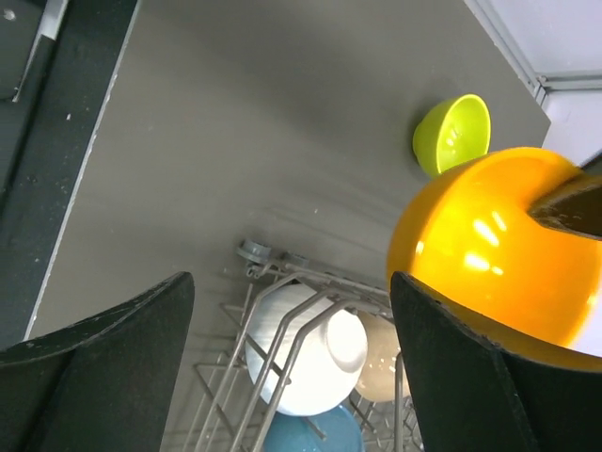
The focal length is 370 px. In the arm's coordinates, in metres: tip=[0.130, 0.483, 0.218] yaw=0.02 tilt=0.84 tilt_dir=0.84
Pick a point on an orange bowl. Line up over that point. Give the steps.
Orange bowl: pixel (467, 237)
Going straight down, the gripper lands at: (143, 194)
Gap right in the picture ≈ 0.113 m
Gap up in the picture ≈ 0.000 m
Picture right, in the arm's axes = (cos(yaw), sin(yaw)) = (cos(0.02), sin(0.02)) = (1.000, 0.020)
Picture up, in the arm's axes = (-sin(yaw), cos(yaw)) = (-0.020, 1.000)
Move = gap right × picture right + gap up × picture up = 0.113 × (1.000, 0.020) + 0.000 × (-0.020, 1.000) = (0.113, 0.002) m
New position = tip + move = (0.130, 0.483) + (0.113, 0.002) = (0.243, 0.485) m
Length of the move = √(0.113² + 0.002²) = 0.113 m
Lined up already (within 0.02 m)? 0.113 ≥ 0.02, so no
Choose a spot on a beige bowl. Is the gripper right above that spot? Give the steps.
Beige bowl: pixel (374, 386)
Going straight down, the gripper lands at: (143, 194)
Gap right in the picture ≈ 0.178 m
Gap up in the picture ≈ -0.205 m
Picture right, in the arm's axes = (cos(yaw), sin(yaw)) = (cos(0.02), sin(0.02)) = (1.000, 0.020)
Picture up, in the arm's axes = (-sin(yaw), cos(yaw)) = (-0.020, 1.000)
Move = gap right × picture right + gap up × picture up = 0.178 × (1.000, 0.020) + (-0.205) × (-0.020, 1.000) = (0.182, -0.201) m
New position = tip + move = (0.130, 0.483) + (0.182, -0.201) = (0.312, 0.282) m
Length of the move = √(0.182² + (-0.201)²) = 0.271 m
Lined up (within 0.02 m)? 0.271 ≥ 0.02, so no
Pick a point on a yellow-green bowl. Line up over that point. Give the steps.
Yellow-green bowl: pixel (452, 136)
Going straight down, the gripper lands at: (143, 194)
Gap right in the picture ≈ 0.377 m
Gap up in the picture ≈ 0.041 m
Picture right, in the arm's axes = (cos(yaw), sin(yaw)) = (cos(0.02), sin(0.02)) = (1.000, 0.020)
Picture up, in the arm's axes = (-sin(yaw), cos(yaw)) = (-0.020, 1.000)
Move = gap right × picture right + gap up × picture up = 0.377 × (1.000, 0.020) + 0.041 × (-0.020, 1.000) = (0.376, 0.049) m
New position = tip + move = (0.130, 0.483) + (0.376, 0.049) = (0.506, 0.532) m
Length of the move = √(0.376² + 0.049²) = 0.379 m
Lined up already (within 0.02 m)? 0.379 ≥ 0.02, so no
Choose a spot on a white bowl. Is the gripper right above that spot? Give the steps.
White bowl: pixel (324, 374)
Going straight down, the gripper lands at: (143, 194)
Gap right in the picture ≈ 0.090 m
Gap up in the picture ≈ -0.137 m
Picture right, in the arm's axes = (cos(yaw), sin(yaw)) = (cos(0.02), sin(0.02)) = (1.000, 0.020)
Picture up, in the arm's axes = (-sin(yaw), cos(yaw)) = (-0.020, 1.000)
Move = gap right × picture right + gap up × picture up = 0.090 × (1.000, 0.020) + (-0.137) × (-0.020, 1.000) = (0.093, -0.135) m
New position = tip + move = (0.130, 0.483) + (0.093, -0.135) = (0.223, 0.348) m
Length of the move = √(0.093² + (-0.135)²) = 0.164 m
Lined up (within 0.02 m)? 0.164 ≥ 0.02, so no
